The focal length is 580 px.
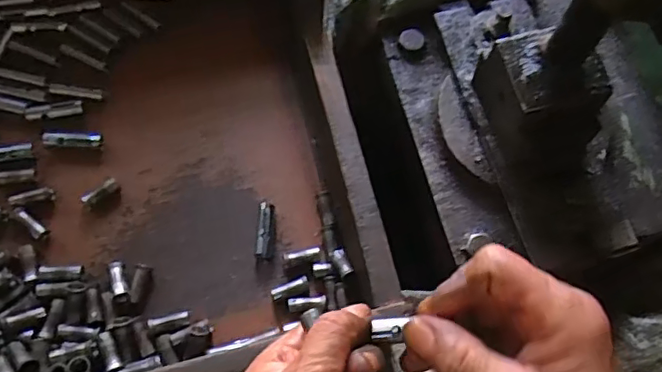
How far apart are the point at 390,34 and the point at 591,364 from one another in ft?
0.945

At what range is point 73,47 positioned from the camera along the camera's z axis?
0.436m

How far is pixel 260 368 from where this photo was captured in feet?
0.874

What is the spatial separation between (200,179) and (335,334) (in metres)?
0.210

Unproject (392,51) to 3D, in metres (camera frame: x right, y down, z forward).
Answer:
(0.047, -0.102, 0.435)

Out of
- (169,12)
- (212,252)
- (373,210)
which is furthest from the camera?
(169,12)

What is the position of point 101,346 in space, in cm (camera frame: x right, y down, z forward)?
(-13.7, 9.6, 35.4)

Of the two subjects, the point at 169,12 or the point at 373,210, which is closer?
the point at 373,210

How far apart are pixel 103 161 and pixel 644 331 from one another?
15.48 inches

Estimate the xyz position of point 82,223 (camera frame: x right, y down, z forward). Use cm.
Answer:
(-16.6, 2.5, 39.8)

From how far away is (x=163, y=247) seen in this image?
1.322 feet

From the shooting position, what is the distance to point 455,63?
1.353 ft

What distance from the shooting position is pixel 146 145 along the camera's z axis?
0.424m

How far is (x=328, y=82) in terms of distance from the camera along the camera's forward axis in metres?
0.395

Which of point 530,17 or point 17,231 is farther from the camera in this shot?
point 530,17

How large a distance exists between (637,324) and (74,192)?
1.302 feet

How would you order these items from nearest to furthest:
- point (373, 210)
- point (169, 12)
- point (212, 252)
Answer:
point (373, 210), point (212, 252), point (169, 12)

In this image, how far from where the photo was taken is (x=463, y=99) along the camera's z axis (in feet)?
1.321

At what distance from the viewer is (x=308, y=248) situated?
15.68 inches

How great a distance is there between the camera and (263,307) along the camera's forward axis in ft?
1.279

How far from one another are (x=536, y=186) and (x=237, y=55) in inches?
9.61

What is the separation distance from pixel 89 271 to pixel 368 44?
0.254 m

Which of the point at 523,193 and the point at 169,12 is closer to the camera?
the point at 523,193
